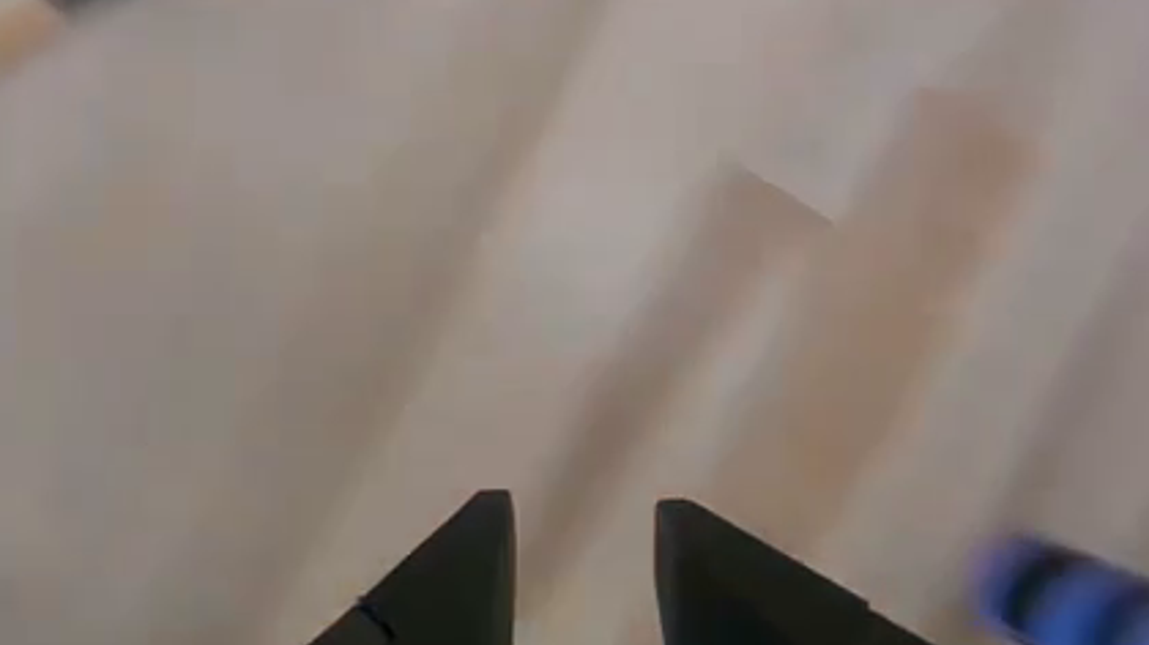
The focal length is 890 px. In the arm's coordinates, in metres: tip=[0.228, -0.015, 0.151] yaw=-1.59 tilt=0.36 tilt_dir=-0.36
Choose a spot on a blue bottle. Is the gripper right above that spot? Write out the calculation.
Blue bottle: pixel (1128, 635)
Going straight down, the gripper lands at: (479, 435)
Gap right in the picture ≈ 0.159 m
Gap up in the picture ≈ -0.049 m
Picture right, in the arm's axes = (cos(yaw), sin(yaw)) = (cos(-1.59), sin(-1.59)) = (-0.019, -1.000)
Picture up, in the arm's axes = (-sin(yaw), cos(yaw)) = (1.000, -0.019)
Move = gap right · picture right + gap up · picture up = 0.159 · (-0.019, -1.000) + (-0.049) · (1.000, -0.019) = (-0.052, -0.158) m
Goal = tip + move = (0.228, -0.015) + (-0.052, -0.158) = (0.176, -0.173) m
Distance to move = √((-0.052)² + (-0.158)²) = 0.166 m
Lined up (within 0.02 m)? 0.166 ≥ 0.02, so no
